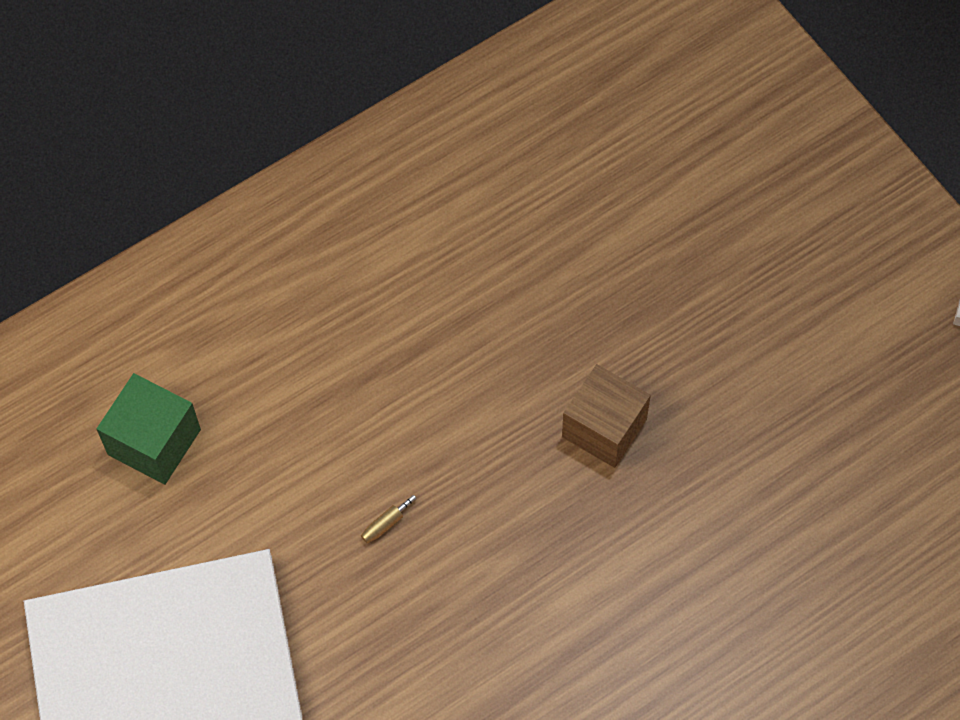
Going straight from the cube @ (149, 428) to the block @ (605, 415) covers twenty-seven centimetres.
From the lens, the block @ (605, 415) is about one hundred thirty centimetres away.
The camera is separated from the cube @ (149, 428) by one hundred thirty centimetres.
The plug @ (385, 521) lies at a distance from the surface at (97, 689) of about twenty centimetres.
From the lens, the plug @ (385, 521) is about one hundred thirty-one centimetres away.
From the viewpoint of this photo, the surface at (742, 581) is one hundred thirty centimetres away.
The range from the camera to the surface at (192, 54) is two hundred twenty-seven centimetres.
